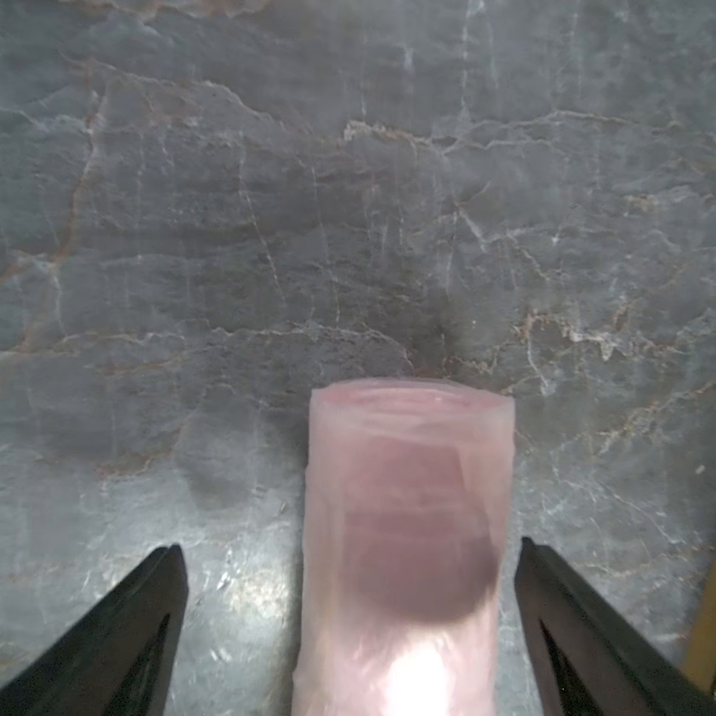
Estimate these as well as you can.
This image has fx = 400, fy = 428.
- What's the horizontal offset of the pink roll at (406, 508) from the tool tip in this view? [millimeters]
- 13 millimeters right.
